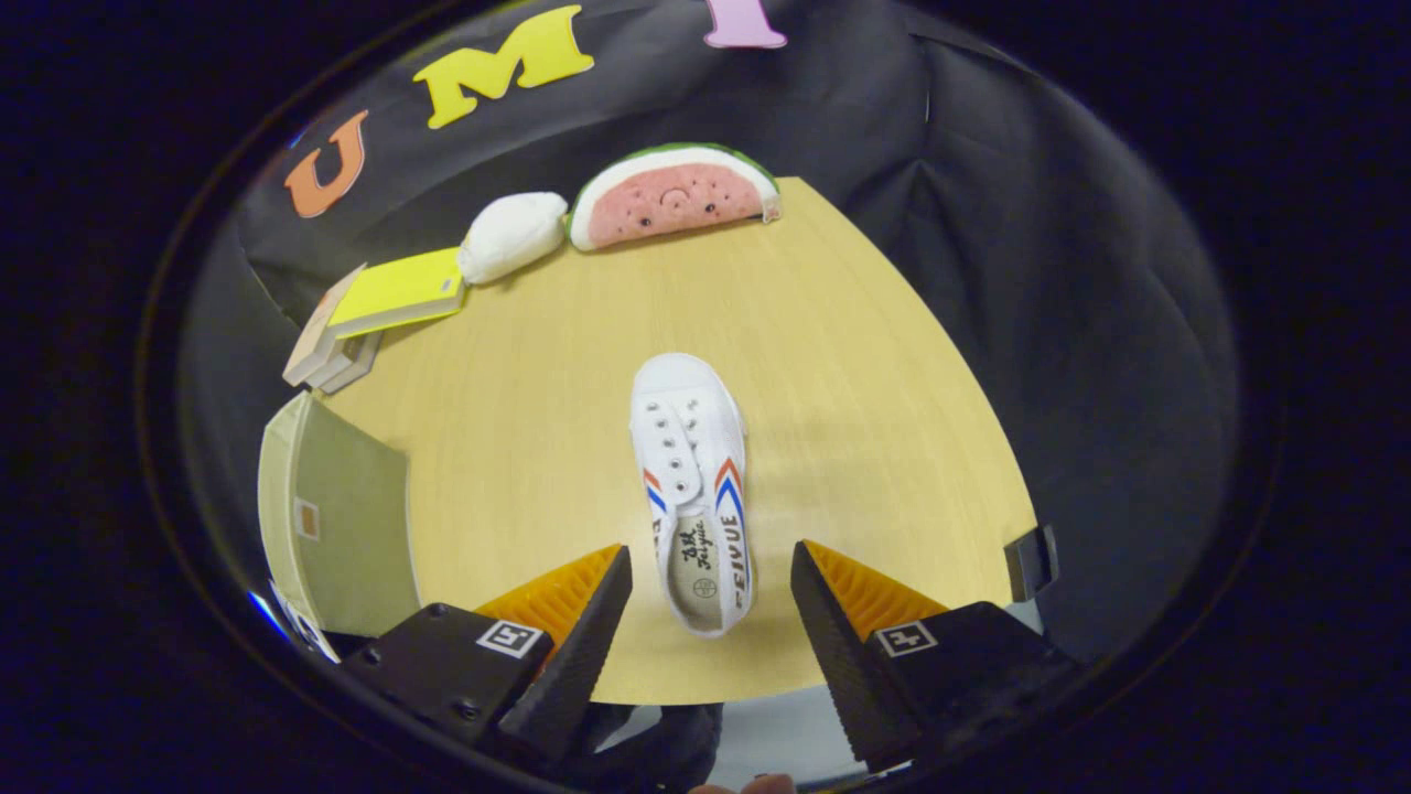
If you moved straight from the lens to each object at the same pace, which trip, to the white plush at pixel (516, 229) or the white canvas shoe, would be quicker? the white canvas shoe
Relative to the watermelon-slice plush at pixel (684, 185), does the white canvas shoe belong to the background or the foreground of the shot? the foreground
